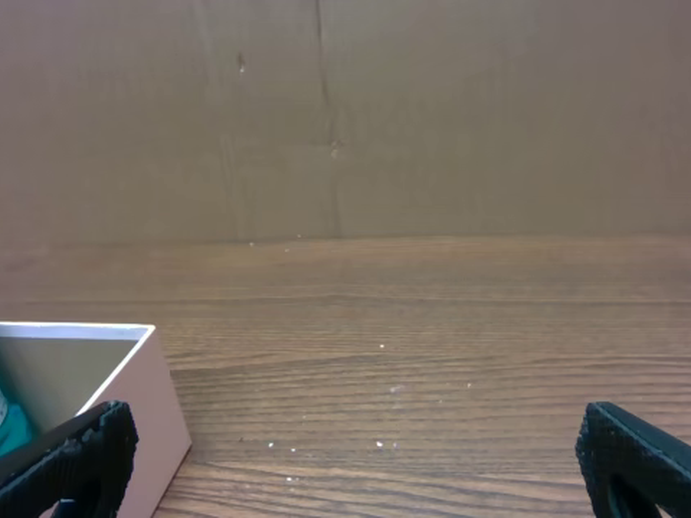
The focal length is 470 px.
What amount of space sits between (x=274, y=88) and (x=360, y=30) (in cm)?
12.1

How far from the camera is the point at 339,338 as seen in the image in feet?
1.430

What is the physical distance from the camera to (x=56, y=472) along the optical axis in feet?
0.239

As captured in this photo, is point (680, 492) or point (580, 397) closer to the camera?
point (680, 492)

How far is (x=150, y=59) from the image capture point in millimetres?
561

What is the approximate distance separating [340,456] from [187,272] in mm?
353

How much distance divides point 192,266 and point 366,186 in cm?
24.7

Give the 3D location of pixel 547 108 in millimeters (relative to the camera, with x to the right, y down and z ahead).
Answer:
(232, -172, 529)

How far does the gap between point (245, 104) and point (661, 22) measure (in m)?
0.464

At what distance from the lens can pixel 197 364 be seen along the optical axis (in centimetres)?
41.8

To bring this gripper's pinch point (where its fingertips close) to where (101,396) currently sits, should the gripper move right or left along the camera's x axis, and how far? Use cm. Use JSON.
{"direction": "left", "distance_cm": 12.8}

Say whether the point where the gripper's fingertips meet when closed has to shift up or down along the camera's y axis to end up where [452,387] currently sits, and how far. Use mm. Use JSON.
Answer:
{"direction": "down", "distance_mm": 66}

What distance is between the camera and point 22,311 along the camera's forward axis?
0.534 metres

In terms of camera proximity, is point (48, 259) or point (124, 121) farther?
point (48, 259)

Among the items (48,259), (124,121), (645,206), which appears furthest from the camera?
(48,259)

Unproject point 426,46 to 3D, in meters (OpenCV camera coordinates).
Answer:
(0.091, -0.237, 0.516)

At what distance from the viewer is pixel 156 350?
29.2 centimetres

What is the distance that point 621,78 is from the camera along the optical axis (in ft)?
1.654

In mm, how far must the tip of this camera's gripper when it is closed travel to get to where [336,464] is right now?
238

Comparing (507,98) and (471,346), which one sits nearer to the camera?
(471,346)

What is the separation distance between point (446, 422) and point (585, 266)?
0.946 feet

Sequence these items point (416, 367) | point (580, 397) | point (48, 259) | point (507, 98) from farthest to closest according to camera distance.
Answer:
1. point (48, 259)
2. point (507, 98)
3. point (416, 367)
4. point (580, 397)

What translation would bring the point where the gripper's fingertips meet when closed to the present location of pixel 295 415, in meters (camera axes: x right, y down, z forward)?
(-0.038, 0.083, 0.258)

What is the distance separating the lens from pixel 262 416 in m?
0.355

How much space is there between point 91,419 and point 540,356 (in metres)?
0.373

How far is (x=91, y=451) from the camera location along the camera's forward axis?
0.267 feet

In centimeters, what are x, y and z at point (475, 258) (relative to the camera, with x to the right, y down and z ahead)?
(15.6, -0.1, 55.6)
